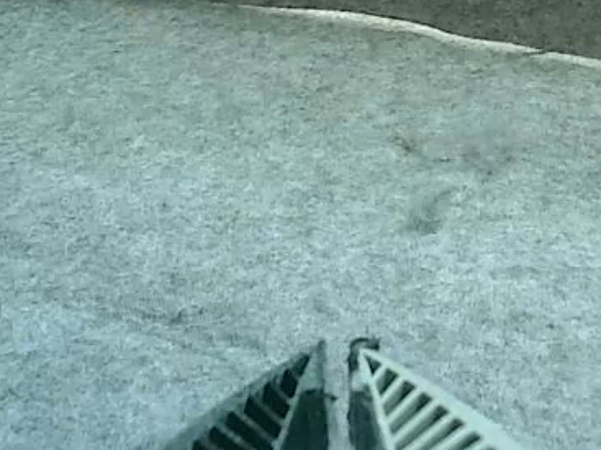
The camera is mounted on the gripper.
> Pixel (246, 190) and pixel (233, 359): which of them is farther from the lens?
A: pixel (246, 190) B: pixel (233, 359)
A
> Give the depth of pixel (382, 225) relative to the camera.
A: 10.6 in B: 5.2 in C: 2.6 in
A
> In terms of distance from the camera, by what margin does pixel (81, 225) exceed pixel (441, 449)?
A: 3.5 in B: 4.9 in C: 9.8 in D: 7.0 in
D
> Depth of pixel (198, 161) from the viewer?
A: 11.8 in B: 8.2 in C: 5.8 in
A
> How far is pixel (441, 449) away from pixel (81, 225)?
A: 16.0 in B: 8.1 in C: 31.5 in
B
> How far back from the lens is pixel (533, 43)?
A: 13.8 in B: 25.8 in
A
